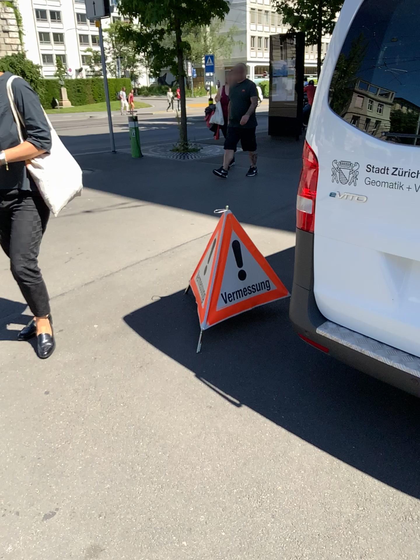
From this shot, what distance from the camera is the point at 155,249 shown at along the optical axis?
3.93 metres

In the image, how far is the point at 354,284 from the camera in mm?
1800

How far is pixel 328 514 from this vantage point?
158cm

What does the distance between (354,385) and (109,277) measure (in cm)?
197

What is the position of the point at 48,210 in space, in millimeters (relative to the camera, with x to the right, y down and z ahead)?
(-819, -344, 2363)

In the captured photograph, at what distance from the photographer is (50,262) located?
3.81m

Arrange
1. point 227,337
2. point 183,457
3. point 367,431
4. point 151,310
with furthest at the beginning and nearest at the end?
point 151,310, point 227,337, point 367,431, point 183,457

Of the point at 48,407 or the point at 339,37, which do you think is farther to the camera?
the point at 48,407

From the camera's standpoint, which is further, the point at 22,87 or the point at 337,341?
the point at 22,87

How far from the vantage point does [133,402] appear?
216cm

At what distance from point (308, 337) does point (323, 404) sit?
0.31m

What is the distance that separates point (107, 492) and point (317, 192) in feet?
4.44

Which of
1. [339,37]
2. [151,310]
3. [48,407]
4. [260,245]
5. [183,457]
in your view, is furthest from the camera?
[260,245]

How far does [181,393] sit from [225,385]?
0.22 metres

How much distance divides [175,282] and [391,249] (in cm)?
198

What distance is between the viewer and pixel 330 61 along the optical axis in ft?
5.46

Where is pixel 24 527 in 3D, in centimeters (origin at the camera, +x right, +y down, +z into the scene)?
(-62, 82, 155)

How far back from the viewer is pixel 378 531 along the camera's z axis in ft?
4.98

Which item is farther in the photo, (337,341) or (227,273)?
(227,273)

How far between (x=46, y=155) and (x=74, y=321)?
3.60 ft

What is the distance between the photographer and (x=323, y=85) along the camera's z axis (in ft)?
5.51

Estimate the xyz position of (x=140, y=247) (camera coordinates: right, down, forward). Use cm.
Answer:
(-60, -26, 398)

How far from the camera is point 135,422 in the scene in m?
2.03
